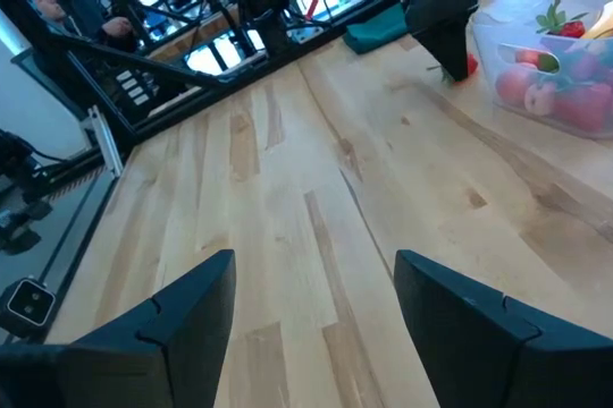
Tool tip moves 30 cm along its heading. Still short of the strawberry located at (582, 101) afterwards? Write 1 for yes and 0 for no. 0
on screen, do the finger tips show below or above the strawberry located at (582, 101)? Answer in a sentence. In the photo, the finger tips are below the strawberry located at (582, 101).
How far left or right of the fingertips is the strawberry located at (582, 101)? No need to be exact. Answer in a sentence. The lateral move that lines the hand up with the strawberry located at (582, 101) is 21 cm to the right.
